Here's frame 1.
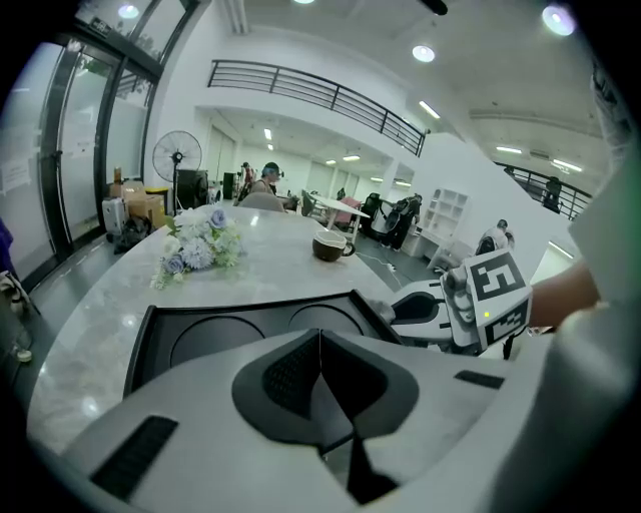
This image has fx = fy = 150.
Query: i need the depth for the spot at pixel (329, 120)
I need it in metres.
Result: About 2.76 metres.
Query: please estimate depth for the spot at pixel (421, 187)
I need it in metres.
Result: About 3.26 metres.
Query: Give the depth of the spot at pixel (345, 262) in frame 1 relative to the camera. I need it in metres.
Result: About 0.47 metres.
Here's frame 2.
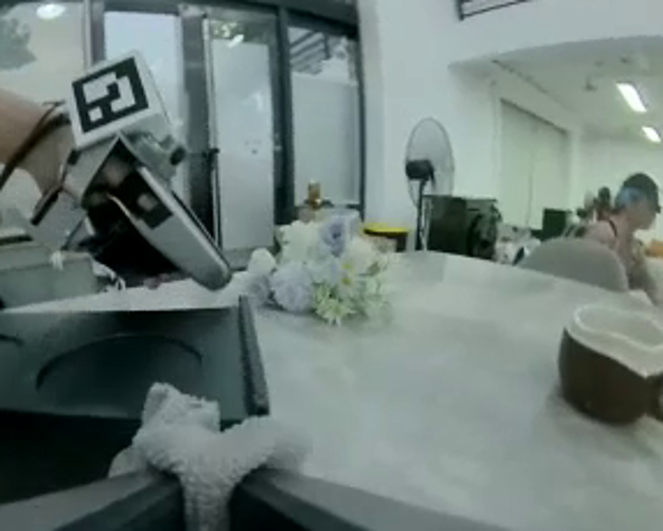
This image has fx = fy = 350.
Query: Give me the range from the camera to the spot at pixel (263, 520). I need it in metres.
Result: About 0.07 metres.
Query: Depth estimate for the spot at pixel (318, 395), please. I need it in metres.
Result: About 0.27 metres.
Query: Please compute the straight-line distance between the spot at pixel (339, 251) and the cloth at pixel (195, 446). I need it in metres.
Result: About 0.35 metres.
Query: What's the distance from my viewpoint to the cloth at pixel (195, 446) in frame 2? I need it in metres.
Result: About 0.09 metres.
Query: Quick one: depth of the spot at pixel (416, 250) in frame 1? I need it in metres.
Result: About 3.18 metres.
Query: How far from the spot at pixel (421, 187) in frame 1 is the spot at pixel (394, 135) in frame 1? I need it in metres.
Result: About 1.58 metres.
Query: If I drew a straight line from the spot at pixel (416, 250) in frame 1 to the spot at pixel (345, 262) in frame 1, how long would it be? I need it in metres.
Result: About 3.49 metres.
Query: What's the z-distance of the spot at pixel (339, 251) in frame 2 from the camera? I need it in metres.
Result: About 0.42 metres.
